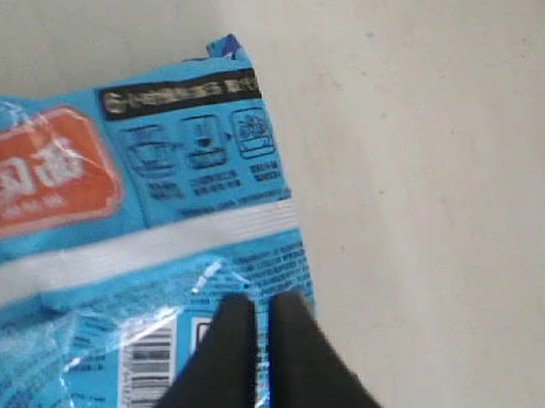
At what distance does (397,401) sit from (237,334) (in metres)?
0.216

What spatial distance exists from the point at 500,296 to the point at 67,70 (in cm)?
21.5

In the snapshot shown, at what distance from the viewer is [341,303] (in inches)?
11.36

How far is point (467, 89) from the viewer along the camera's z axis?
1.026 ft

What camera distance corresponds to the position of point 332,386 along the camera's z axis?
87 millimetres

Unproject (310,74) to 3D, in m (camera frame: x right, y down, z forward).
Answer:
(0.016, -0.055, 0.284)

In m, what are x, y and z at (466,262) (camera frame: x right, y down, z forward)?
(0.088, 0.026, 0.311)

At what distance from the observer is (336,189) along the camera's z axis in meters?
0.288

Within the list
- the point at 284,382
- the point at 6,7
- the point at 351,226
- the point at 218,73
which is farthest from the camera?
the point at 351,226

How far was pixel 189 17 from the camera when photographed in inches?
10.43

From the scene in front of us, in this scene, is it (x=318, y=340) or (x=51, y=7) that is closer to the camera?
(x=318, y=340)

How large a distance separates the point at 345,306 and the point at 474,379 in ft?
0.239

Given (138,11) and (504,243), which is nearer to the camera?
(138,11)

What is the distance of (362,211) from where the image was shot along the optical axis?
293 millimetres

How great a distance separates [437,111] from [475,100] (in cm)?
2.2

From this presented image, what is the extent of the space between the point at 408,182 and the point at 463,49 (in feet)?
0.228

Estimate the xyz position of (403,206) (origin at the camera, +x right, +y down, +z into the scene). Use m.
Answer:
(0.058, 0.001, 0.300)

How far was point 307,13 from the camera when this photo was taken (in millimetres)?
283

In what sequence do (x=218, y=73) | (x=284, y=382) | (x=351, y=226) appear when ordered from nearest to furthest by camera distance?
(x=284, y=382)
(x=218, y=73)
(x=351, y=226)

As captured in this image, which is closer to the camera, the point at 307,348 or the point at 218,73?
the point at 307,348

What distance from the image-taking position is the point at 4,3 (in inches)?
9.47

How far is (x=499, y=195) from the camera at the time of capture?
0.318 meters
